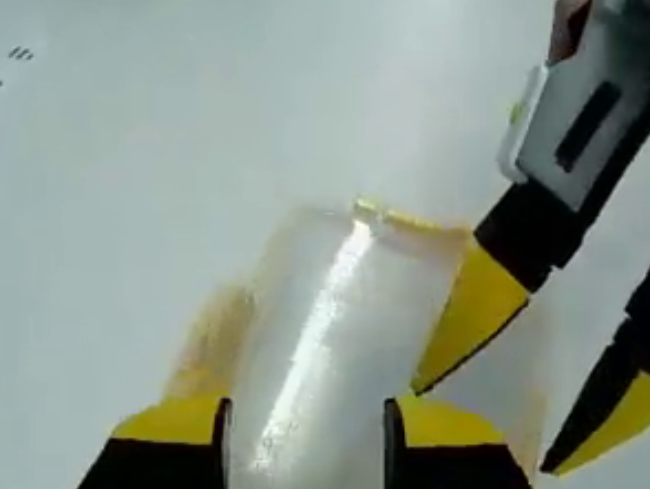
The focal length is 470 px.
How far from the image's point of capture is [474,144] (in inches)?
12.49

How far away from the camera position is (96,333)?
20.6 cm

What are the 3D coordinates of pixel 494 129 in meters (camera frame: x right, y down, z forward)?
(0.129, -0.084, 0.330)

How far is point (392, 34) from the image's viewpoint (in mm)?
374

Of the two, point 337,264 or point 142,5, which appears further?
point 142,5

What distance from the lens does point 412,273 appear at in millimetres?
255

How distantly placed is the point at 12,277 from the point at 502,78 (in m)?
0.395

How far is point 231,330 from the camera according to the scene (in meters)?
0.221

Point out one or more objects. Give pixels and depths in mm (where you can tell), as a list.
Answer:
- white counter (51, 211): 234 mm
- clear plastic food container (339, 366)

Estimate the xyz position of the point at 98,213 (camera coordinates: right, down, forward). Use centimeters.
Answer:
(-12.6, -1.5, 23.9)

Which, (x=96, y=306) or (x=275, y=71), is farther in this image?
(x=275, y=71)

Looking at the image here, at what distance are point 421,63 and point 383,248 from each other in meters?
0.184

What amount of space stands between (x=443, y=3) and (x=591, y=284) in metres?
0.319

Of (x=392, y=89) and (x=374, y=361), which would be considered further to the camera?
(x=392, y=89)

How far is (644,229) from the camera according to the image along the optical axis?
0.306m

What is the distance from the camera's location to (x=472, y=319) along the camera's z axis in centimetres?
12.2

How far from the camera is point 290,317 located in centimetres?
23.0

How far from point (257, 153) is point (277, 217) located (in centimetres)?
4.8
